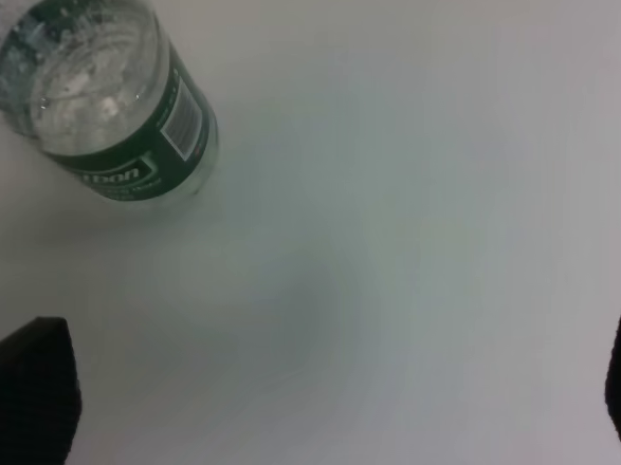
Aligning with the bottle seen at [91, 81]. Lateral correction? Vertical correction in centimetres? left 7.1; up 3.9
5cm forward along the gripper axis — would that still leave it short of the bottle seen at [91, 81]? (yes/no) yes
